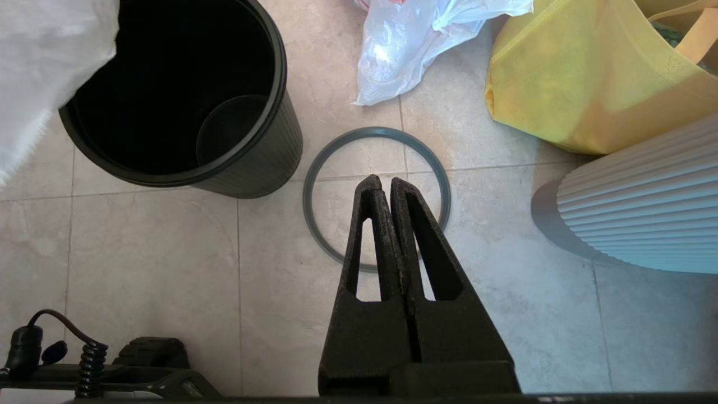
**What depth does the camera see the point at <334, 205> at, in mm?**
About 641 millimeters.

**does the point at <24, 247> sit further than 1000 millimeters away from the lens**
No.

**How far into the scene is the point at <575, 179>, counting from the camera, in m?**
About 0.498 meters.

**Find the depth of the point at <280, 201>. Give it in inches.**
About 25.1 inches.

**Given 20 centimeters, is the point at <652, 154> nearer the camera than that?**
No.

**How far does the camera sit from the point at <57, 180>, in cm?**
About 64.6 centimeters.

